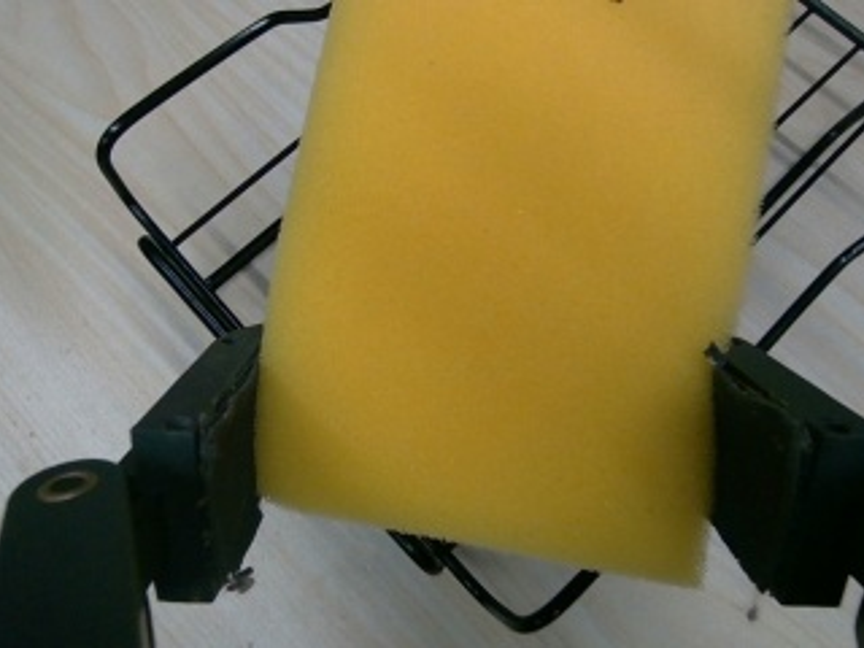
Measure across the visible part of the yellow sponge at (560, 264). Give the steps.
Physical span ≈ 6.9 cm
Edge pixels: (288, 221), (739, 293)
Apparent span = sqrt((739 - 288)^2 + (293 - 221)^2) = 457 px
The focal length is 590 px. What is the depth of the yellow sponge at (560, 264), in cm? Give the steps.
Depth = focal length * physical span / apparent span = 590 * 6.9 / 457 = 8.9 cm
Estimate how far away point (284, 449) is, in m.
0.087
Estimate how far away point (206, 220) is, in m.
0.196
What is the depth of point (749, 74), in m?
0.089
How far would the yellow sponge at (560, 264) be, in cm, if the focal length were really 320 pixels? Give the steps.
Depth = focal length * physical span / apparent span = 320 * 6.9 / 457 = 4.8 cm
